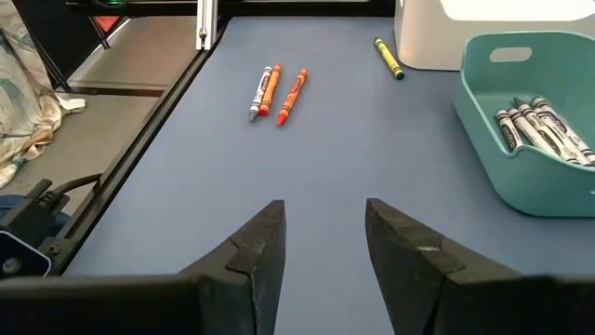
Q: How big is the gap between the gripper tips and the yellow crayon?
A: Something like 11.6 inches.
Q: would 1 inch of forward travel leave the gripper short of the teal tray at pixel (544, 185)
Answer yes or no.
A: Yes.
Q: The gripper needs to line up with the teal tray; what side-to-side move does that take?
A: Close to 5.3 inches right.
